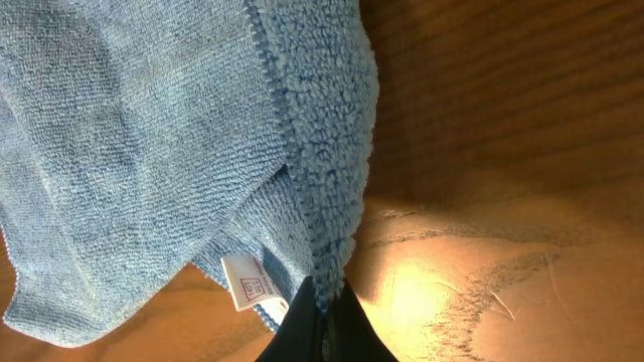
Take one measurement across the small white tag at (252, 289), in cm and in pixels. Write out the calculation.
Physical size ≈ 1.6 cm
Opposite edges: (234, 302), (270, 278)
Apparent size = sqrt((270 - 234)^2 + (302 - 278)^2) = 43 px
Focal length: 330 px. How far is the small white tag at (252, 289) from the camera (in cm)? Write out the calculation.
Depth = focal length * physical size / apparent size = 330 * 1.6 / 43 = 12.3 cm
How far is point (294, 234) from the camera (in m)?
0.117
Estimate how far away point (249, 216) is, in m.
0.127
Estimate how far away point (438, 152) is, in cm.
10.6
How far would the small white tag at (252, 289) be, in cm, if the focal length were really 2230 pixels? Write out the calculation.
Depth = focal length * physical size / apparent size = 2230 * 1.6 / 43 = 83.0 cm
